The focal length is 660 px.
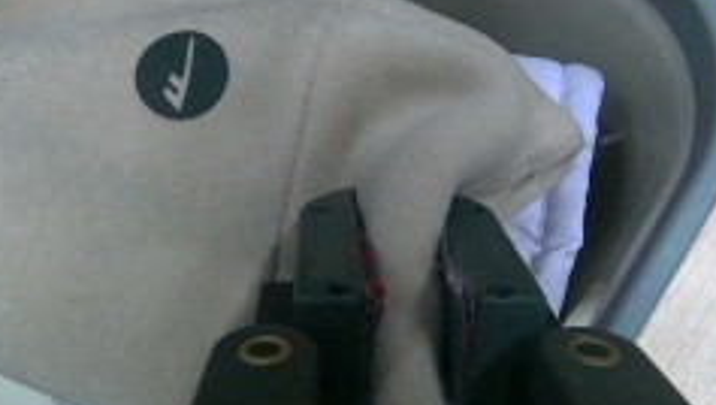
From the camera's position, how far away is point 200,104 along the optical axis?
120 mm

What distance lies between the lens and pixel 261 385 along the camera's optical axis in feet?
0.21

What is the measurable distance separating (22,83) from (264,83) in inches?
1.88

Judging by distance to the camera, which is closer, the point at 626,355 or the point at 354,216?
the point at 626,355

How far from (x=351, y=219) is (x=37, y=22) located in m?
0.09

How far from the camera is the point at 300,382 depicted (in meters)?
0.07

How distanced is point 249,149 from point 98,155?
2.8cm

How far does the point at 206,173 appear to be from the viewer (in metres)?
0.11

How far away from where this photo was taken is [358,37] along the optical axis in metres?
0.12

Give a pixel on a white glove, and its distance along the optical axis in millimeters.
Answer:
(569, 143), 109 millimeters

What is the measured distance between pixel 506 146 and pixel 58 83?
8.4 cm

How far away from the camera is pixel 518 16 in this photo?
15.0cm

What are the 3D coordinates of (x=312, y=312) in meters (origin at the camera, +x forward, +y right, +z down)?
(0.077, -0.005, 0.013)

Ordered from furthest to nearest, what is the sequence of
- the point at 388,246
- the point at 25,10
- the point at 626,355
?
the point at 25,10
the point at 388,246
the point at 626,355

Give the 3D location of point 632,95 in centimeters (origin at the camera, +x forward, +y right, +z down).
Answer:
(12.8, 5.2, -2.0)

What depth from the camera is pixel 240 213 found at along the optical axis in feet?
0.36

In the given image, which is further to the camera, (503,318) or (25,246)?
(25,246)

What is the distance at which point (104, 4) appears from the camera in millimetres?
140
